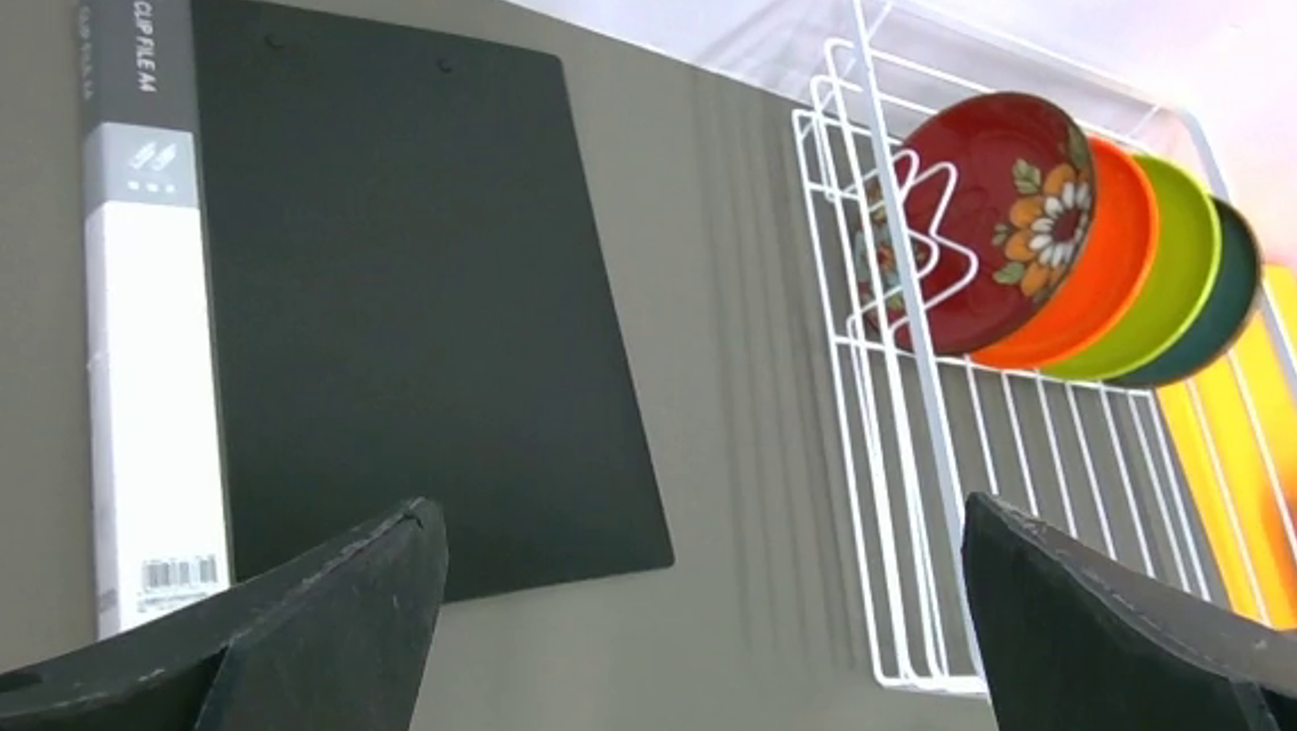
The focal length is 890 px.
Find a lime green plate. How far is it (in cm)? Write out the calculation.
Location: (1170, 299)
Endpoints: (1107, 376), (1193, 177)
Size in the image = sqrt((1193 - 1107)^2 + (376 - 177)^2) = 217 px
Actual size: about 12.6 cm
Depth = focal length * actual size / size in the image = 890 * 12.6 / 217 = 51.7 cm
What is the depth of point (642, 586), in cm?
42.8
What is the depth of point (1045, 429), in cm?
59.5
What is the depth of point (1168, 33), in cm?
57.8
